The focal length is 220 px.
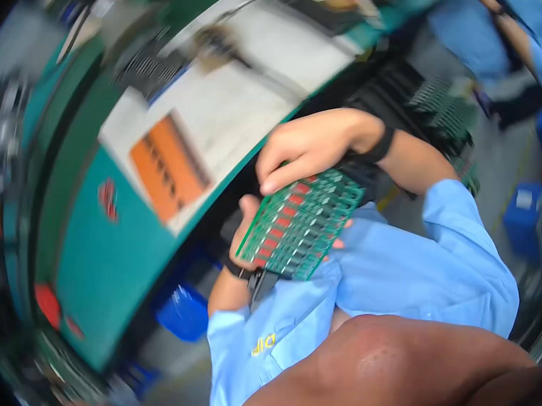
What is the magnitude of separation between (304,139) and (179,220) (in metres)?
0.275

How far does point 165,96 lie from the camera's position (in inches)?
14.02

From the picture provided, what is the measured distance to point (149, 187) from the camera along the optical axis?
1.229 ft

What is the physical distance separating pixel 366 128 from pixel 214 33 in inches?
11.84

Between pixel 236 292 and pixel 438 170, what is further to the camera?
pixel 236 292

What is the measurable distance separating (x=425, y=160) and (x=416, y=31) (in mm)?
738

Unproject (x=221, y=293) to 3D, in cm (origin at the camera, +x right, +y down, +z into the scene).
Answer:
(-9.4, 16.9, 38.2)

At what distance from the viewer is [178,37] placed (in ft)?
1.099

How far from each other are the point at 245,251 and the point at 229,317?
0.523ft

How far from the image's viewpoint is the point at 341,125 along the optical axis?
22.2cm

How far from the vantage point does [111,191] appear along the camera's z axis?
1.254 ft

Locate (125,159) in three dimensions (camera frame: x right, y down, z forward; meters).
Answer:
(-0.296, -0.086, 0.370)

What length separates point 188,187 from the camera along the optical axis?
369 mm

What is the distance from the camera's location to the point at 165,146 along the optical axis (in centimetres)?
36.3

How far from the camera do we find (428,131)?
0.540 metres

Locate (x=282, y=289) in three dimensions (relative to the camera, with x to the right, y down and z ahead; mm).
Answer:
(17, 143, 347)

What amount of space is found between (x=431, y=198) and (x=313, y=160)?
202 millimetres

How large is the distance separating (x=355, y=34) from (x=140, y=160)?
0.483 m

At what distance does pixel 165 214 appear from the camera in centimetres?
37.7
